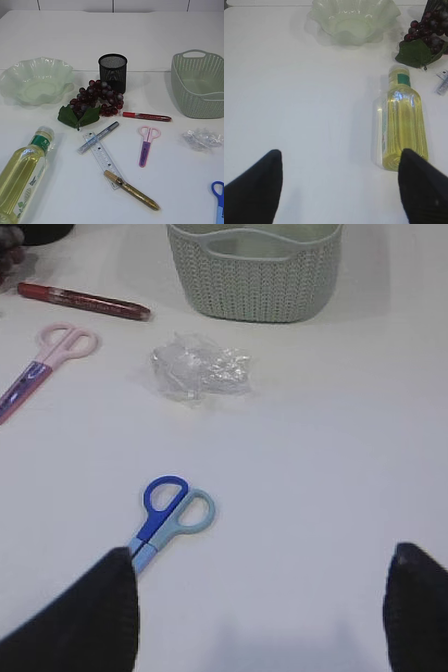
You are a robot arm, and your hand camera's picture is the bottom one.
1. How much left-right adjustment before the fingers are lined up with the blue scissors seen at (171, 512)?
Left by 5.8 cm.
2. How much further along its pointing direction must the tool tip go to reach the level of the blue scissors seen at (171, 512)?
22.4 cm.
